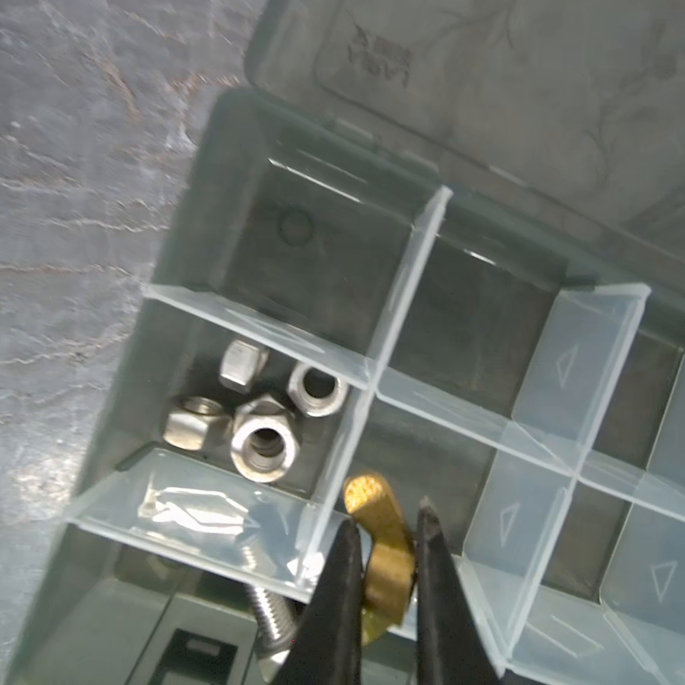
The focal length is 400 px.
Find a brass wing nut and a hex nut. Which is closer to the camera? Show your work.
Brass wing nut: at (369, 498), depth ≈ 9.2 cm
Hex nut: at (199, 419), depth ≈ 15.1 cm
Comparison: 9.2 < 15.1
Closer: brass wing nut
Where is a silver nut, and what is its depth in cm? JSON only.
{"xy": [318, 406], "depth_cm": 16.7}
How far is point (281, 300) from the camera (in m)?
0.173
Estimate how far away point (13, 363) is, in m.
0.167
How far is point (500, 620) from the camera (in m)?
0.144
